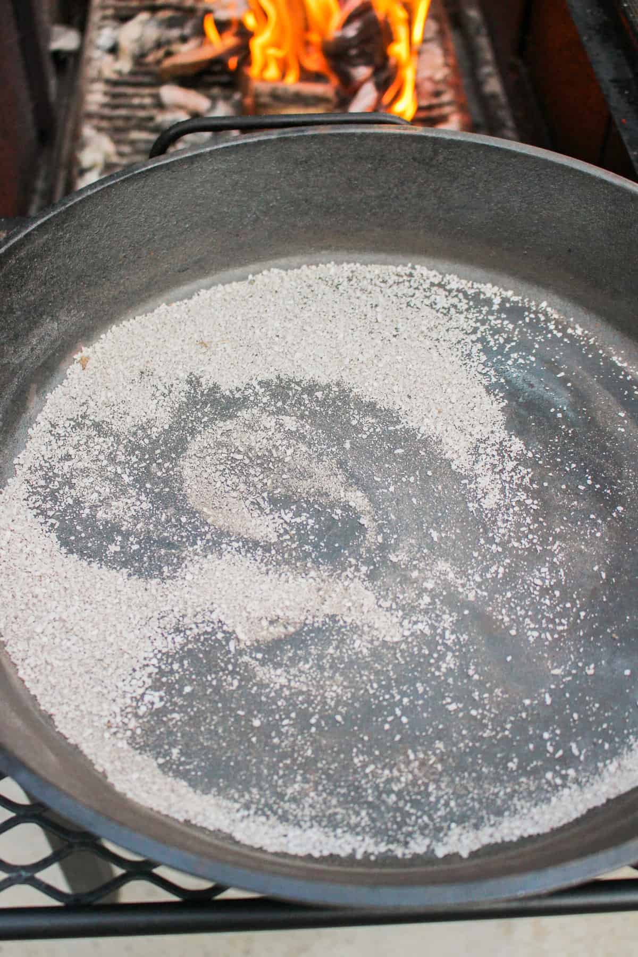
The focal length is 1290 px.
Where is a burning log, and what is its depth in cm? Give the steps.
Position in the image: (286, 97)
Endpoints: (242, 95), (336, 99)
Apparent span = √((336 − 242)² + (99 − 95)²) = 94 px
True span ≈ 9.0 cm
Distance from the camera = focal length × true span / apparent span = 1290 × 9.0 / 94 = 123.5 cm
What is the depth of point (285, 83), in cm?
122.9
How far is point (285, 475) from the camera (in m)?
0.84
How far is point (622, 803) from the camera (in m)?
0.73
